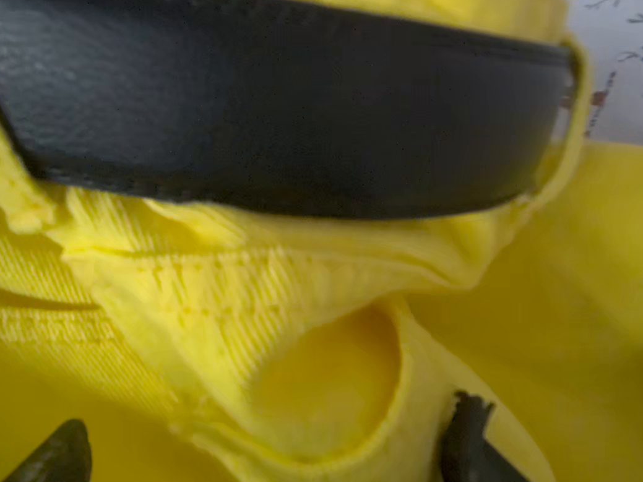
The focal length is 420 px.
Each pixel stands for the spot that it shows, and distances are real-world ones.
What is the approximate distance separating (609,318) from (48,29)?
0.602ft

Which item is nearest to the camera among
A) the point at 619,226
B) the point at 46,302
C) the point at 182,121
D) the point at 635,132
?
the point at 182,121

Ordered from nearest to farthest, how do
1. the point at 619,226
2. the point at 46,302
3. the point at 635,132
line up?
the point at 46,302 < the point at 619,226 < the point at 635,132

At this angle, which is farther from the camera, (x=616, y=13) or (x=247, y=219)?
(x=616, y=13)

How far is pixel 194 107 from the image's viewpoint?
66 millimetres

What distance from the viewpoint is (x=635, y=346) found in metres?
0.16

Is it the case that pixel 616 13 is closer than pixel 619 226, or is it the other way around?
pixel 619 226

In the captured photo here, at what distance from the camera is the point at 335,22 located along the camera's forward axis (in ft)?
0.22

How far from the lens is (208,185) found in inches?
2.83

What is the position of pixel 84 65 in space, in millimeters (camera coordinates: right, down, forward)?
(-38, -26, 61)

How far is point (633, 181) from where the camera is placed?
0.524 ft

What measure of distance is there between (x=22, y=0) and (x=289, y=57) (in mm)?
43

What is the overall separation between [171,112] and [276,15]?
0.02m

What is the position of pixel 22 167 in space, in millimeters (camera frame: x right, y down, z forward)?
(-52, -12, 66)

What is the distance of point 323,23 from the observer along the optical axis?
2.67 inches

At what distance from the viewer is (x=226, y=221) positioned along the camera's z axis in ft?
0.24

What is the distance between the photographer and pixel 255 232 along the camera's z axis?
7.3 centimetres

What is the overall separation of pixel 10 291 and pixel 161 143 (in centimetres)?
6.2

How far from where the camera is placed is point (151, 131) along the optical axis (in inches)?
2.62

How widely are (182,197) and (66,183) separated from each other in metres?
0.02

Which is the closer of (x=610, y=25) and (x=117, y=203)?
(x=117, y=203)

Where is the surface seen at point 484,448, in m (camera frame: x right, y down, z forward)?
(0.032, 0.038, 0.091)

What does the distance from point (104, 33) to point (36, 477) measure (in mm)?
73
